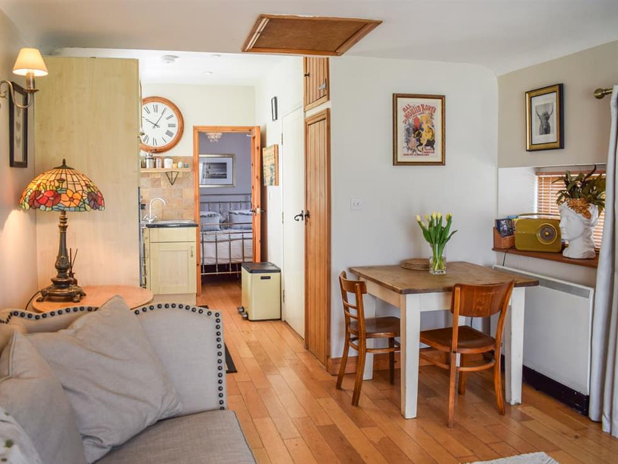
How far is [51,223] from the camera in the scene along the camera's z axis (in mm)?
3517

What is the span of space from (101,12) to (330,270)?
2.24 metres

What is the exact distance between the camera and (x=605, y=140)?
11.5 feet

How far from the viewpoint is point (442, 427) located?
3287 millimetres

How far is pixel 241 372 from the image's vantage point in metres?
4.29

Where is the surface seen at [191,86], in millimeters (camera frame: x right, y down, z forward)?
(-1476, -1822, 7188)

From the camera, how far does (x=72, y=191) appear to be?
2993 millimetres

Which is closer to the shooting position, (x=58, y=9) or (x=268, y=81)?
(x=58, y=9)

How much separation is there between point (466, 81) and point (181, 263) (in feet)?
12.1

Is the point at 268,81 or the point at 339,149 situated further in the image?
the point at 268,81

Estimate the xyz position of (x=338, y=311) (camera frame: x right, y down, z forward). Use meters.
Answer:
(0.22, 0.59, 4.25)

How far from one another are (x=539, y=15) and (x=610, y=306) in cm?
168

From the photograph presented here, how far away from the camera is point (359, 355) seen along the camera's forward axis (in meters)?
3.67

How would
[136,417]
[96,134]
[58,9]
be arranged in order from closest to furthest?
[136,417]
[58,9]
[96,134]

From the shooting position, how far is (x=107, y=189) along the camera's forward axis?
3.58m

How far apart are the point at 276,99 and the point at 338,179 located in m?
2.22

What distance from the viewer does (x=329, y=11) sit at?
118 inches

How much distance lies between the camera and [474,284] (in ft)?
11.4

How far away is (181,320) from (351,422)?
150cm

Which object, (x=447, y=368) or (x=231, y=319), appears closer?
(x=447, y=368)

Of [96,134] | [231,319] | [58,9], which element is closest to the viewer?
[58,9]

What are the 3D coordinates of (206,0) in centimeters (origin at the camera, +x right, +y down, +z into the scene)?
(-50, -114, 282)

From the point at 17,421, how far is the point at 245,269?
4.66 metres
